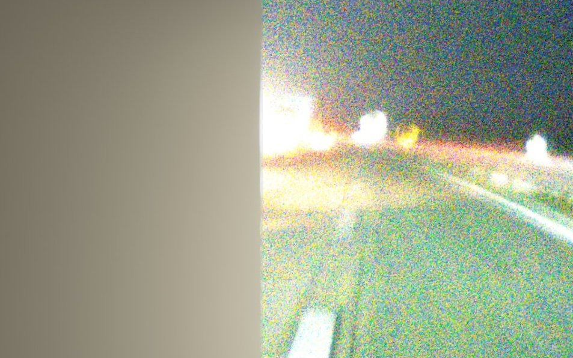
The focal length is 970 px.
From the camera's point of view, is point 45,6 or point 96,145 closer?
point 96,145

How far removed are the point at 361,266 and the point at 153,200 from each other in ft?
8.35

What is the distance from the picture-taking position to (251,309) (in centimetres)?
853

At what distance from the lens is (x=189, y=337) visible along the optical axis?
7.47 m

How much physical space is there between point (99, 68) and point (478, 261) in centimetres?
486

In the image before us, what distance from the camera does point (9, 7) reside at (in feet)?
157

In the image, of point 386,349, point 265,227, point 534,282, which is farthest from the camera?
point 265,227

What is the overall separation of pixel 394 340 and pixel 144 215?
3774 millimetres

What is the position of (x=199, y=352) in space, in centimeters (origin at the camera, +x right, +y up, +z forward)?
(-59, -114, 691)

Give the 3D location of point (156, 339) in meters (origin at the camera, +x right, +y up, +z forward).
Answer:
(-0.95, -1.12, 7.38)

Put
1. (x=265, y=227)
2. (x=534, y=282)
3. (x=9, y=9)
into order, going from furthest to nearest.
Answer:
(x=9, y=9) → (x=265, y=227) → (x=534, y=282)

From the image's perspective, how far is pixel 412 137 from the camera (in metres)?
74.6

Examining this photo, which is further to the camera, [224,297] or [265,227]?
[265,227]

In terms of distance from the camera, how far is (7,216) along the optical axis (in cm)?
1009

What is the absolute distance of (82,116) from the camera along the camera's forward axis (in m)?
10.1

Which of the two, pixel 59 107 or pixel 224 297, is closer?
pixel 224 297

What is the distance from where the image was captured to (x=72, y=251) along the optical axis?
10.00 m

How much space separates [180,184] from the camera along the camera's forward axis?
11.0 meters

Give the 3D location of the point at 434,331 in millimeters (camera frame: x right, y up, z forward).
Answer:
(1155, -1137, 7553)

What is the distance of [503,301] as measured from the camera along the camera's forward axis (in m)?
8.77

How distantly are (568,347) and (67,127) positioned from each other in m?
5.49

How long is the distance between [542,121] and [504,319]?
16.9 m

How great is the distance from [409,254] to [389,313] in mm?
3653
